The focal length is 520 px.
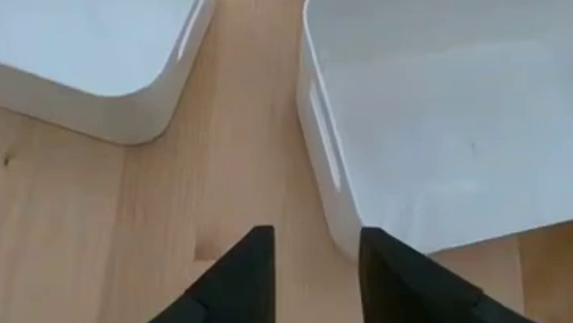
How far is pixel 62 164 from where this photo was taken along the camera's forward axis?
0.284 metres

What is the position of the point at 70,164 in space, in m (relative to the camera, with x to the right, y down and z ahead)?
(-0.121, 0.002, 0.285)

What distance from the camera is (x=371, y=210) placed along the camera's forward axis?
29.8cm

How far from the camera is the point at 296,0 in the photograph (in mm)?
344

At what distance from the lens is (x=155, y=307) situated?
0.869 feet

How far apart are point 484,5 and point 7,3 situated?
296 mm

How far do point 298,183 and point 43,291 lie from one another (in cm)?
14.8

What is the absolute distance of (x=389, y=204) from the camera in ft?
0.988

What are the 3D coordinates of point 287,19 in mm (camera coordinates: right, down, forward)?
(0, -91, 337)

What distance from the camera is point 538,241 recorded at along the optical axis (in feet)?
1.003

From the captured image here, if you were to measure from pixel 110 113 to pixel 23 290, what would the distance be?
0.103 metres

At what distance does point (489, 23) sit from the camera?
1.126 feet

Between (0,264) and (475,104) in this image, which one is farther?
(475,104)

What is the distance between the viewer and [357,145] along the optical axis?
312 millimetres

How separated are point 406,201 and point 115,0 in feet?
0.716

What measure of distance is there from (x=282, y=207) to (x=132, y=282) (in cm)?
9.0

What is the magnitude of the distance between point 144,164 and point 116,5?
4.28 inches

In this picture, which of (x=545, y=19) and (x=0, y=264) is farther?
(x=545, y=19)

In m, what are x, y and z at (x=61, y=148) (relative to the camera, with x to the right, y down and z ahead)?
(-0.127, -0.007, 0.288)

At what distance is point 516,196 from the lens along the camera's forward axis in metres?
0.313
